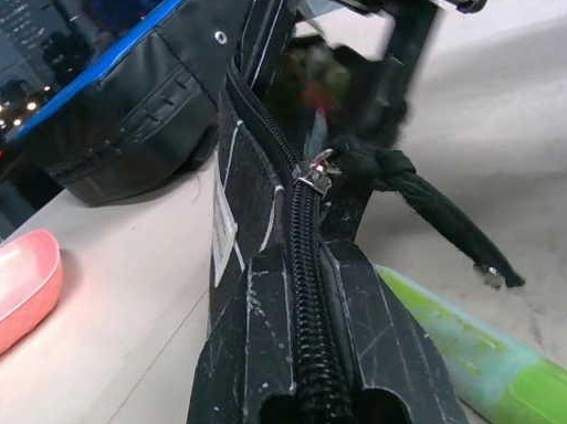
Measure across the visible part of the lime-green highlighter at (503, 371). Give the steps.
Actual size ≈ 2.7 cm
Edge pixels: (473, 407), (524, 346)
Apparent size = √((524 − 473)² + (407 − 346)²) = 80 px
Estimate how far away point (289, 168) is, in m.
0.101
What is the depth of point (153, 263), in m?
0.345
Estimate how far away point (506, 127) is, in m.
0.248
